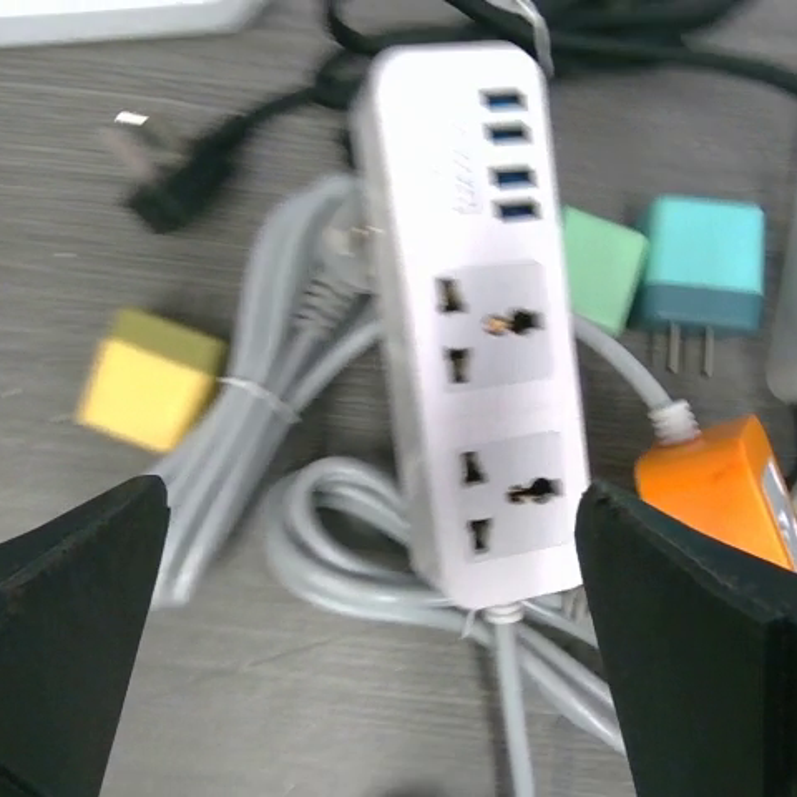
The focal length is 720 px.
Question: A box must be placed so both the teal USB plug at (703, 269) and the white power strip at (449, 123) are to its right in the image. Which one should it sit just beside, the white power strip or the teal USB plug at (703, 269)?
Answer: The white power strip.

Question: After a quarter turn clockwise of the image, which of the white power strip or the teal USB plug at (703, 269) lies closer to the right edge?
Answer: The white power strip.

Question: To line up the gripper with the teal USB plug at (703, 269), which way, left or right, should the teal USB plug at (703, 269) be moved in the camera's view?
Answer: Left.

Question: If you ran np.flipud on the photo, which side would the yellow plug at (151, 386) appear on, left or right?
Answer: Left.

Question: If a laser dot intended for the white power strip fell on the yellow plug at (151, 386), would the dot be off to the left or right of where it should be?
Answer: Left.

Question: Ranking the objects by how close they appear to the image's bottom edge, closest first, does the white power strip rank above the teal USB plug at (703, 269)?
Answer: No.

